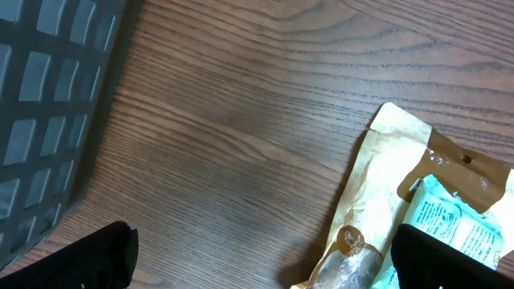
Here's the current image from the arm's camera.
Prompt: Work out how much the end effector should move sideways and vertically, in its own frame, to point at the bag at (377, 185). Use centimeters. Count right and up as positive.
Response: (9, -4)

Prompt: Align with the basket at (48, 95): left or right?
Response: left

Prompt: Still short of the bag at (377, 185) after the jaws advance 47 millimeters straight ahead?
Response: Yes

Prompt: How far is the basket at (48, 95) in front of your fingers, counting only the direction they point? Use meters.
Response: 0.07

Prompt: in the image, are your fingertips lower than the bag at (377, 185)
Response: Yes

